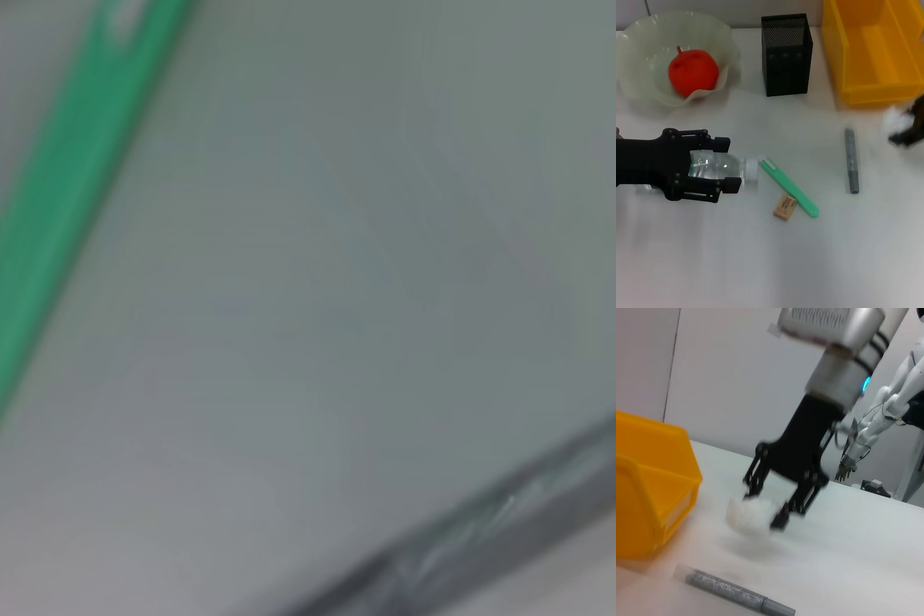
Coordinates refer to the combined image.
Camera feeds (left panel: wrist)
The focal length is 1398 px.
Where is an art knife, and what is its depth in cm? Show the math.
Location: (49, 216)
Endpoints: (12, 190), (92, 227)
Size in the image = √((92 - 12)² + (227 - 190)²) = 88 px
True size ≈ 1.7 cm
Depth = focal length × true size / size in the image = 1398 × 1.7 / 88 = 27.0 cm
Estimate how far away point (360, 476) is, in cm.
26.7
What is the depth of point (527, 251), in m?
0.286
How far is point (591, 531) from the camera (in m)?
0.263
